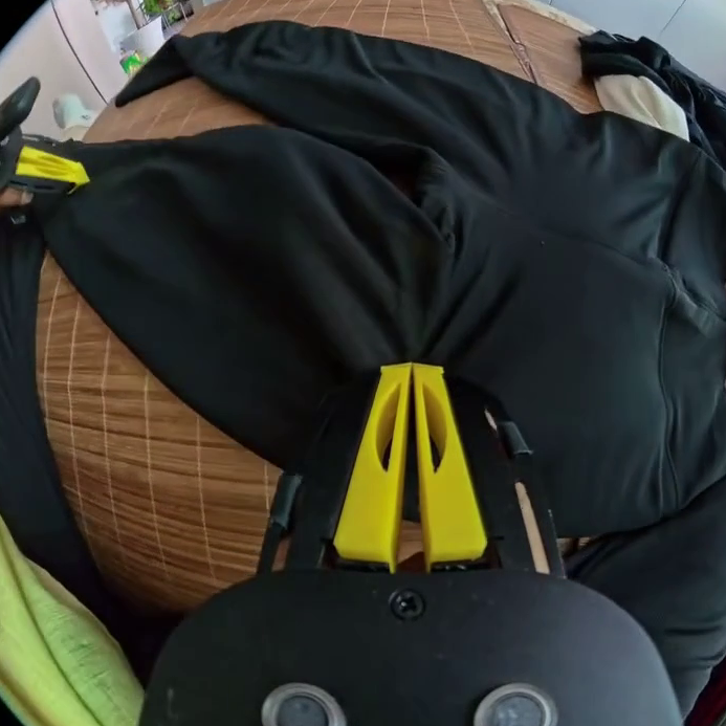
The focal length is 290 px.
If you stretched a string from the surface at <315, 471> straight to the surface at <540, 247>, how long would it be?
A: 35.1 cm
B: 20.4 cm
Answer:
B
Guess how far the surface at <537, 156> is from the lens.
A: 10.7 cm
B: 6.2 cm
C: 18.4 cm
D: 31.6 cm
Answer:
C
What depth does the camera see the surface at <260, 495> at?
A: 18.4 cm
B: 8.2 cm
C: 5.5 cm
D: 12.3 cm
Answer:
A
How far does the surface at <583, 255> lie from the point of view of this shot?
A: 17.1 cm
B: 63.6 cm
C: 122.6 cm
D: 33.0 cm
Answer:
A
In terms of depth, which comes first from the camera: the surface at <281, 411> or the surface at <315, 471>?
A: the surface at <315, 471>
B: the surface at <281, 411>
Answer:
A
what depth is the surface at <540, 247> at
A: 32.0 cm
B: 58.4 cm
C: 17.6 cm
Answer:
C
